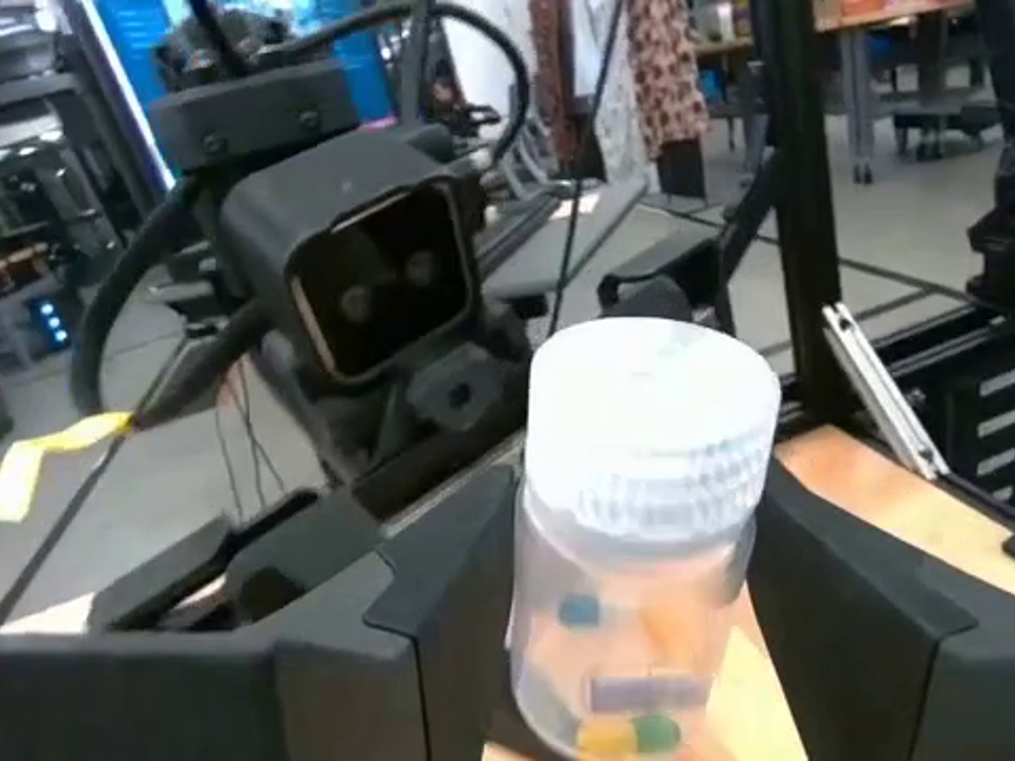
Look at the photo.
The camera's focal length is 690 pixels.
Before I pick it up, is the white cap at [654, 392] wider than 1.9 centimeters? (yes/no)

Yes.

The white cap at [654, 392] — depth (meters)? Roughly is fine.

0.09 meters.

